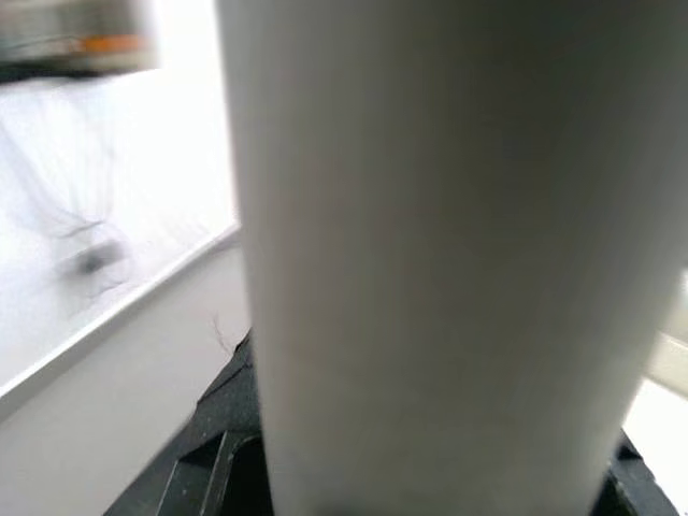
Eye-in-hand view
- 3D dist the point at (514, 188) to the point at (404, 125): 10 millimeters.
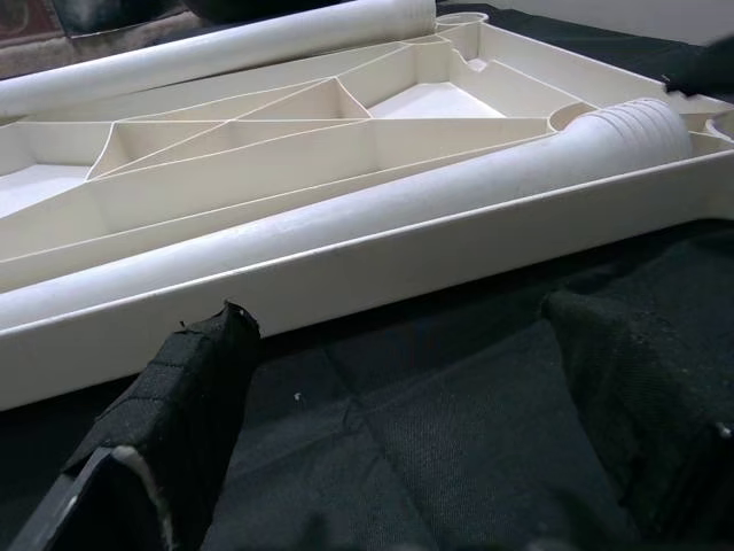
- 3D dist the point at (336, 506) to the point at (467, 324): 82 millimeters.
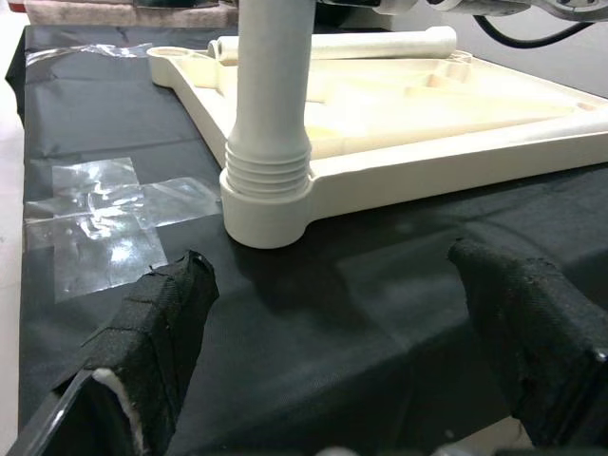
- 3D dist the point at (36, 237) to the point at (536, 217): 311 millimeters.
